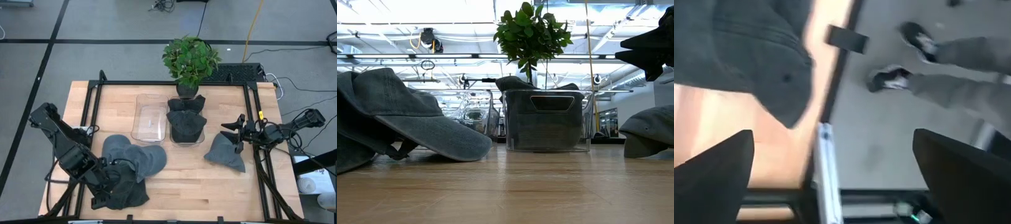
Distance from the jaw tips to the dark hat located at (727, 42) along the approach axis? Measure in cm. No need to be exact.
approx. 15 cm
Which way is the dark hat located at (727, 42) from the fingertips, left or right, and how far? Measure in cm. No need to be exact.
9 cm left
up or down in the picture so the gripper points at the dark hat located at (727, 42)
up
